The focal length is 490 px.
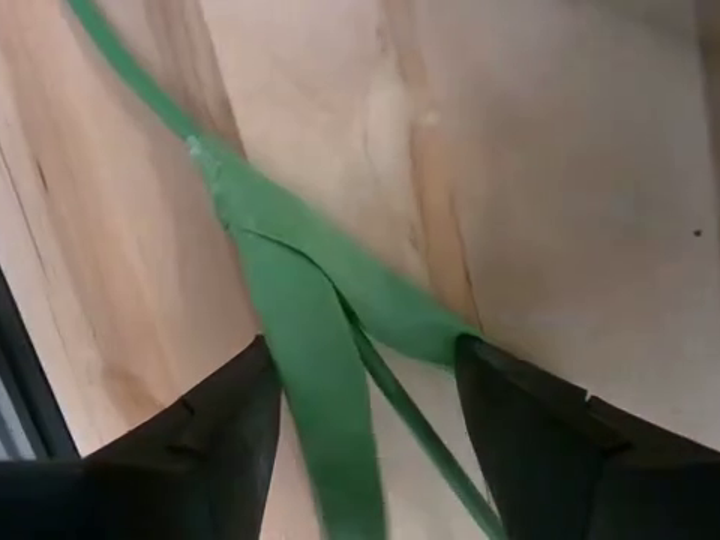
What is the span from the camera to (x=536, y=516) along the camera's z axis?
0.248ft

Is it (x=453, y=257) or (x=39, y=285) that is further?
(x=39, y=285)

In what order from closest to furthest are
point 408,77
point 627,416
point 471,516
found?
point 627,416
point 408,77
point 471,516

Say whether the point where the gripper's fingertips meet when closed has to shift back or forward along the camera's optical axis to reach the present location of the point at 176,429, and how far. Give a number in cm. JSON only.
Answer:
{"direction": "back", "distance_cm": 4.7}

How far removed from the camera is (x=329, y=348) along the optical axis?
106 millimetres

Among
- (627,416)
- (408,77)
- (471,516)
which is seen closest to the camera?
(627,416)

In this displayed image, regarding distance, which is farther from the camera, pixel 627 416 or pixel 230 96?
pixel 230 96

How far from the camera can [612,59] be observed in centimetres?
8.4

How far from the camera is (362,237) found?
10.4cm

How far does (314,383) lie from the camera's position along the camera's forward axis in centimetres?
10.8

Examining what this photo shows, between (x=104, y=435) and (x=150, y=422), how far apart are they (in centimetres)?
9.9

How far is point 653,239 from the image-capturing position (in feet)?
0.29

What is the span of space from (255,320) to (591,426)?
0.252 feet

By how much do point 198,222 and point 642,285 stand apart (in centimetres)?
9.4

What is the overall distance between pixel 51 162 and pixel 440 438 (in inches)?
4.70

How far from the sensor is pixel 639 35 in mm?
82

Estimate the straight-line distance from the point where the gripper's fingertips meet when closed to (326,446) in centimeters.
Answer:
2.5

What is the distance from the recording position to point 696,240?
0.09 metres

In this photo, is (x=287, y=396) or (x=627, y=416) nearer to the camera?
(x=627, y=416)

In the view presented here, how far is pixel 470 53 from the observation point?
0.291ft

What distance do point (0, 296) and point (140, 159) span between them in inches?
2.81

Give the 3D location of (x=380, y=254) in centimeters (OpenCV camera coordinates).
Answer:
(0.4, -0.3, 10.4)

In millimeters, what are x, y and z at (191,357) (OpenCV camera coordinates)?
(-45, 23, 126)

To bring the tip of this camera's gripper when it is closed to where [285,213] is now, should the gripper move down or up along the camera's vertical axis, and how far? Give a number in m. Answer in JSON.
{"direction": "up", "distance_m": 0.031}

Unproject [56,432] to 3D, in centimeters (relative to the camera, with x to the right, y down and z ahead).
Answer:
(-9.9, 5.3, 15.1)

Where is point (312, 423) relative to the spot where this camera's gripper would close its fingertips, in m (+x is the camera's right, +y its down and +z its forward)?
(-0.015, 0.016, 0.001)

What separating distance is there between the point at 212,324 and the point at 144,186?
0.04 m
